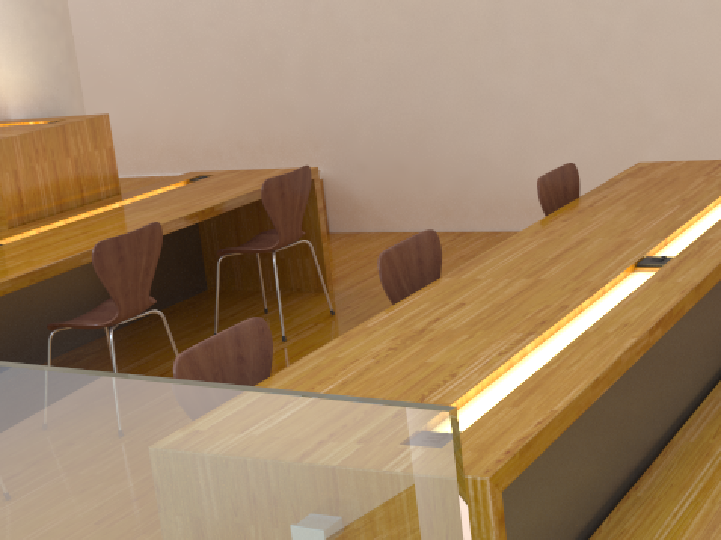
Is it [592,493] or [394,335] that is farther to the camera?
[394,335]

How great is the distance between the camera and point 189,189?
6.17 metres

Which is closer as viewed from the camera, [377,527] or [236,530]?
[377,527]

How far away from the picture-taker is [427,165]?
24.6 ft

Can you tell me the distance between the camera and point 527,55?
7040mm

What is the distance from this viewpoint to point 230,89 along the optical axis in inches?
316

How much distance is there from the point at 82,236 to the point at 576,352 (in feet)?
9.13

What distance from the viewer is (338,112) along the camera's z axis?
25.2ft

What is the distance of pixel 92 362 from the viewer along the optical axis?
225 inches

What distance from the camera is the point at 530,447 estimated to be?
2.53 metres

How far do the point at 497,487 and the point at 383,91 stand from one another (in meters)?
5.30

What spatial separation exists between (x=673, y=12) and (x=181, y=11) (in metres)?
3.01

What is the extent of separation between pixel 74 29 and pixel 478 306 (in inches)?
223

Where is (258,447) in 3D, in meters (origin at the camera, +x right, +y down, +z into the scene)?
(-0.19, 0.33, 2.50)

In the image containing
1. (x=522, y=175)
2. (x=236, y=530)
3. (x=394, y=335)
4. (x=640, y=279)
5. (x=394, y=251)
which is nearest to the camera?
(x=236, y=530)

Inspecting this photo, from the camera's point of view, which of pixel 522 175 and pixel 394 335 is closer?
pixel 394 335

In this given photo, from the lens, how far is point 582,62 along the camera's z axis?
22.6ft

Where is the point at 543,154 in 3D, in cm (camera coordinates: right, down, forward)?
(98, -62, 714)

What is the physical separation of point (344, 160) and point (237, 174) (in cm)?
140

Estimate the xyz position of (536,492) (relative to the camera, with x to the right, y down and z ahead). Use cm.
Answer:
(34, 43, 259)

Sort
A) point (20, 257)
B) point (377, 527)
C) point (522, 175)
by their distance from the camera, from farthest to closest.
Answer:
point (522, 175) > point (20, 257) > point (377, 527)

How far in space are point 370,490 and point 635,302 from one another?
1.24 meters

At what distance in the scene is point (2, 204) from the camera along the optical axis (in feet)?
18.6
